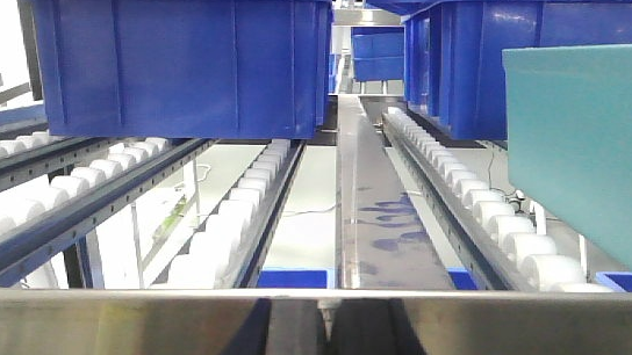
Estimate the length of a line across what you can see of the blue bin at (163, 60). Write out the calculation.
True size ≈ 33.3 cm
Opposite edges: (40, 59), (327, 63)
Size in pixels = √((327 − 40)² + (63 − 59)²) = 287 px
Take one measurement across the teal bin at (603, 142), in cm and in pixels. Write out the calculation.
True size ≈ 10.5 cm
Opposite edges: (603, 46), (603, 248)
Size in pixels = 248 − 46 = 202 px
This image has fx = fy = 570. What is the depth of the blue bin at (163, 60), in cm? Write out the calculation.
Depth = focal length × true size / size in pixels = 570 × 33.3 / 287 = 66.1 cm
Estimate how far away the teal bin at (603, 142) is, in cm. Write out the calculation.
Depth = focal length × true size / size in pixels = 570 × 10.5 / 202 = 29.6 cm
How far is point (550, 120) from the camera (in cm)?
38.0
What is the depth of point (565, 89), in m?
0.354
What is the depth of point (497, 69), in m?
0.656
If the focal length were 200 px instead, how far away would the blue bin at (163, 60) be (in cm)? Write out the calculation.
Depth = focal length × true size / size in pixels = 200 × 33.3 / 287 = 23.2 cm
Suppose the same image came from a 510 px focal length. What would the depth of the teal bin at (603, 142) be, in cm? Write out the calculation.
Depth = focal length × true size / size in pixels = 510 × 10.5 / 202 = 26.5 cm
